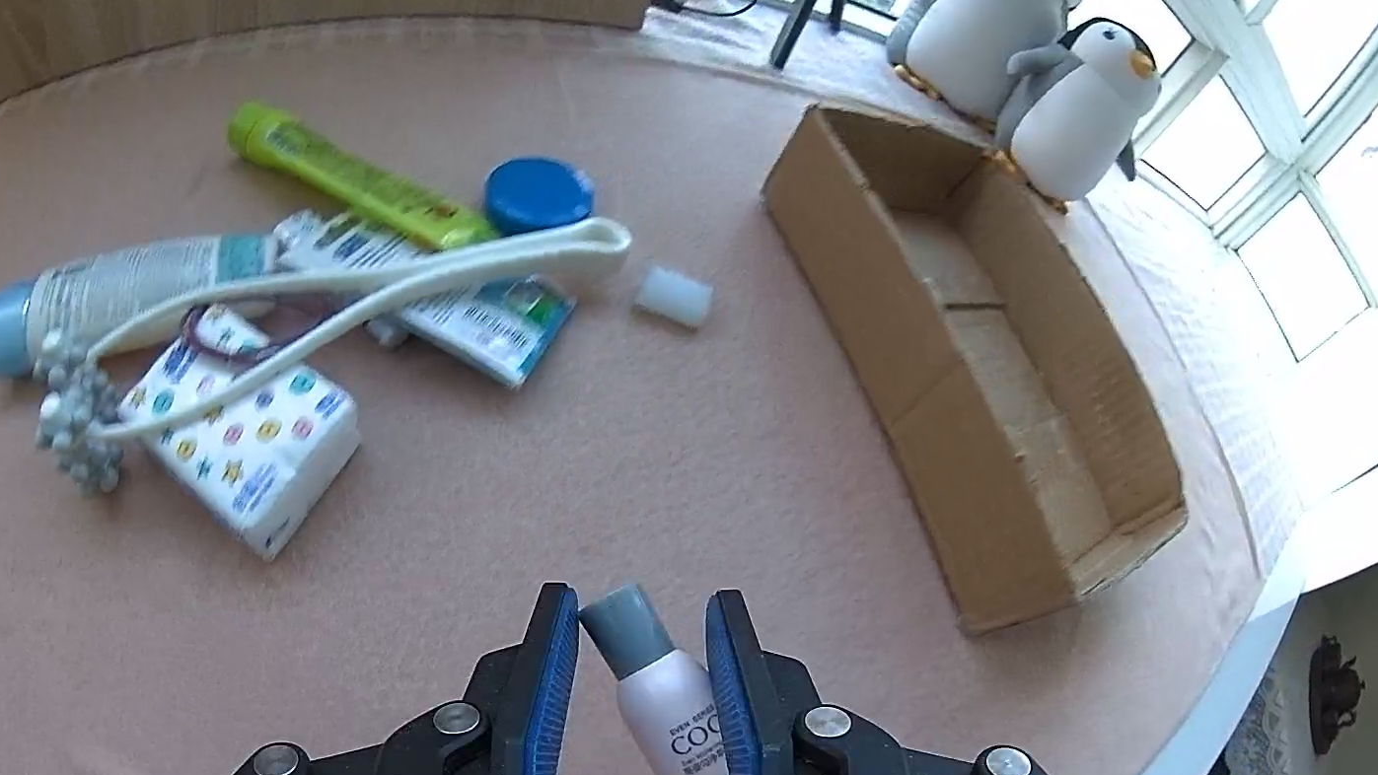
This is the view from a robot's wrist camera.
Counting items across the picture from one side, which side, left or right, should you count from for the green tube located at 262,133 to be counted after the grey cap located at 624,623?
right
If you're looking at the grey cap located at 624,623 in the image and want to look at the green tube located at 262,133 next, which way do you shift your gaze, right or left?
left
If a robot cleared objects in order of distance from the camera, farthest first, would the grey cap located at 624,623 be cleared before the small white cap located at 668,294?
no
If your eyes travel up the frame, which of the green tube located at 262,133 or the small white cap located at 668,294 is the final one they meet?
the green tube
